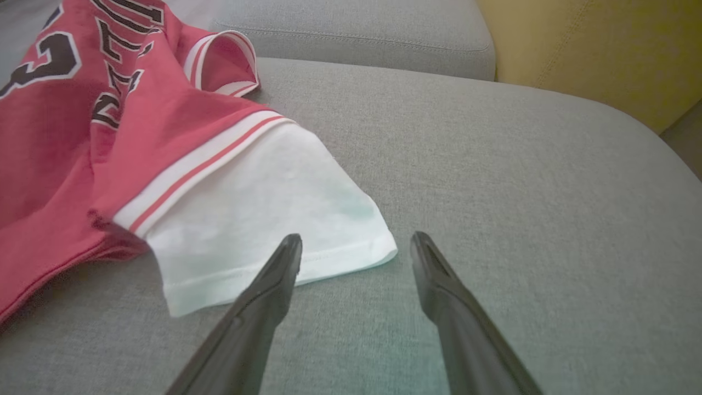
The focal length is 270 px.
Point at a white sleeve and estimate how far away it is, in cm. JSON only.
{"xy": [281, 192], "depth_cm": 17.1}
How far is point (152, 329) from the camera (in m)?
0.144
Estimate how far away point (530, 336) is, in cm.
15.5
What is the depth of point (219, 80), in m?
0.233
